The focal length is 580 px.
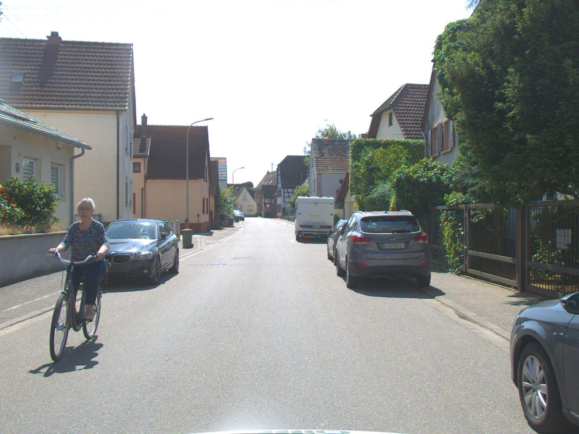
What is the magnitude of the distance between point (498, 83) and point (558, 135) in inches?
79.7

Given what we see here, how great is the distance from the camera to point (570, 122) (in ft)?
30.1

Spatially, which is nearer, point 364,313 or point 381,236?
point 364,313

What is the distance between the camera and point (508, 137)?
33.6 ft

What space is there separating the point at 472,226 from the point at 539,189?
4.22 m

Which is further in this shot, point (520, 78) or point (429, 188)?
point (429, 188)

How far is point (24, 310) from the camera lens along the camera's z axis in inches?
400

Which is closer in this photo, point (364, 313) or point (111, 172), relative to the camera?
point (364, 313)

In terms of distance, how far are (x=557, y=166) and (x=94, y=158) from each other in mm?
24134

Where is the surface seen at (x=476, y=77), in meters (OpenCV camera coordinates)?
(3.40, -2.43, 10.74)

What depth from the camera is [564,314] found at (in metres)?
4.16

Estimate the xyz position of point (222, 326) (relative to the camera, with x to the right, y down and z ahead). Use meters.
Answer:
(-0.96, 1.49, 8.36)

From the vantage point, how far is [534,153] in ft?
32.0

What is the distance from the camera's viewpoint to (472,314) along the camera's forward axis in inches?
376

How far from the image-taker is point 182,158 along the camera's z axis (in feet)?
164

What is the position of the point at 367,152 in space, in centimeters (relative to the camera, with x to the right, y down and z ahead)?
(356, -282, 2674)

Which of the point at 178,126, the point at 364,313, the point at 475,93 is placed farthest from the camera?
the point at 178,126

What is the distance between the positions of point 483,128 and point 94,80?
24958 millimetres

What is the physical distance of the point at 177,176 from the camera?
48536 mm

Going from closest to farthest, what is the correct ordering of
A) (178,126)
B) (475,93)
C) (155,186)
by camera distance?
(475,93) → (155,186) → (178,126)

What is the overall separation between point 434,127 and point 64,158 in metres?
16.0

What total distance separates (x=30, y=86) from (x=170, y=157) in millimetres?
20769

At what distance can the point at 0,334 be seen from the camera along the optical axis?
26.7 ft
